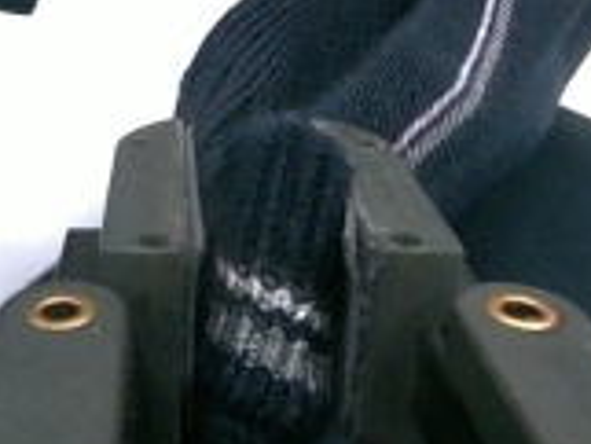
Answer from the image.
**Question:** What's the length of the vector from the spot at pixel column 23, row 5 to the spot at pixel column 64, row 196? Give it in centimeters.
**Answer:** Approximately 10.6 centimeters

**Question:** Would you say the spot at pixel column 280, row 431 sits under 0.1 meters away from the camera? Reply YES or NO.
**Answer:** YES

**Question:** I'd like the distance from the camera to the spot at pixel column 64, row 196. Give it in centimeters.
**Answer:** Approximately 26.7 centimeters

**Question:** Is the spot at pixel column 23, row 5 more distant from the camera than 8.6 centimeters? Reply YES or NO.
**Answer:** YES

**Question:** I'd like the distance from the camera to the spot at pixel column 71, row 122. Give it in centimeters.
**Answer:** Approximately 30.1 centimeters

